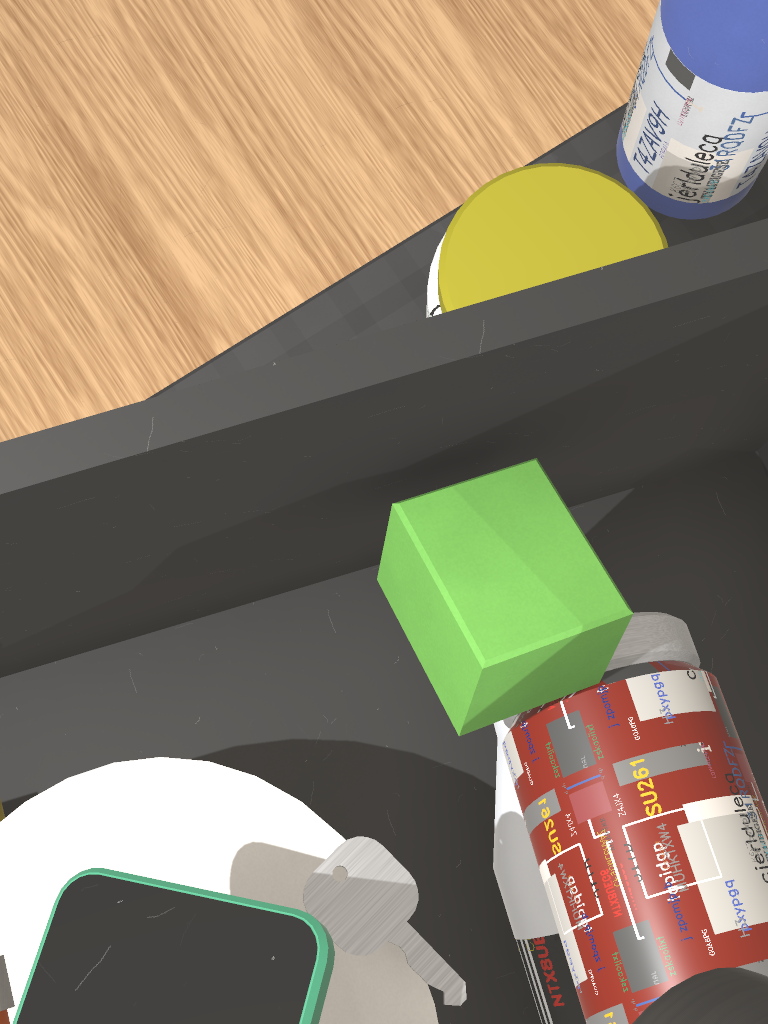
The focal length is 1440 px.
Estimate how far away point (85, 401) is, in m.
1.392
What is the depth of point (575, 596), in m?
0.363
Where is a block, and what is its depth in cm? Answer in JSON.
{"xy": [500, 594], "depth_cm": 36.1}
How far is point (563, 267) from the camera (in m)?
0.419
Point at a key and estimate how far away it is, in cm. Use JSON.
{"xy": [376, 911], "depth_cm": 37.1}
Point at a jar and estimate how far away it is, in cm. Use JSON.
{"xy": [644, 824], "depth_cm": 37.6}
